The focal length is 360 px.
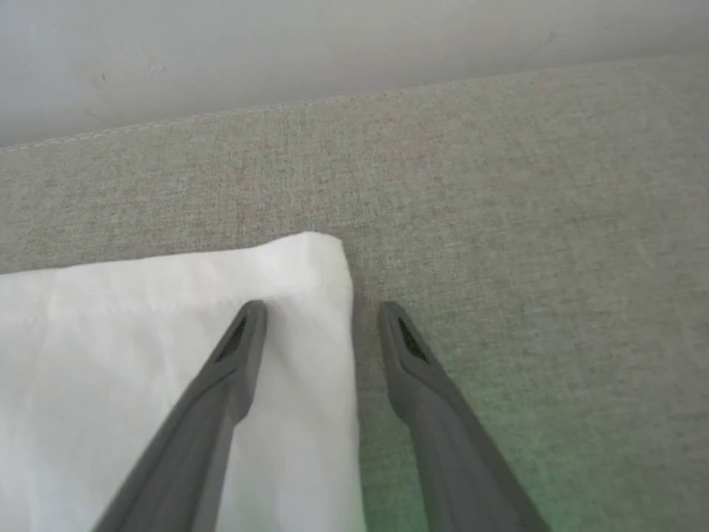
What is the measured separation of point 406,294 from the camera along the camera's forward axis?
120 mm

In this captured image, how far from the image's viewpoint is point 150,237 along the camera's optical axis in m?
0.133

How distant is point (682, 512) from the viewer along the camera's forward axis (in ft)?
0.306

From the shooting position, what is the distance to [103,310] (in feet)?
0.400

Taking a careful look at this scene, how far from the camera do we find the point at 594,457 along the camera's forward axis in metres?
0.099

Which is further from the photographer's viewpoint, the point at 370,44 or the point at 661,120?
the point at 370,44

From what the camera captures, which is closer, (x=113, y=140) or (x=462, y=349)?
(x=462, y=349)

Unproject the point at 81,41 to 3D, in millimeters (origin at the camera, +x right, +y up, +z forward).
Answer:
(-141, 116, 170)

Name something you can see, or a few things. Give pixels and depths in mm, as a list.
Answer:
- bench (554, 184): 134 mm

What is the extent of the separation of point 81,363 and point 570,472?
0.152 m

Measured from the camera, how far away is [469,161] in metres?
0.133

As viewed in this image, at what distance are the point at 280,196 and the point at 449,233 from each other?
65 millimetres

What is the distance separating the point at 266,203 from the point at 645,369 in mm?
133

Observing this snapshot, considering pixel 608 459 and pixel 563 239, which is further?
pixel 563 239

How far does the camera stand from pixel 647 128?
0.477 feet

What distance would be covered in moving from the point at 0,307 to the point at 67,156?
7.8 centimetres

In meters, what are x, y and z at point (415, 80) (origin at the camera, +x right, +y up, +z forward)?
(0.039, 0.121, 0.239)

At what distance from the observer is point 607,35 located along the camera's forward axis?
0.737ft
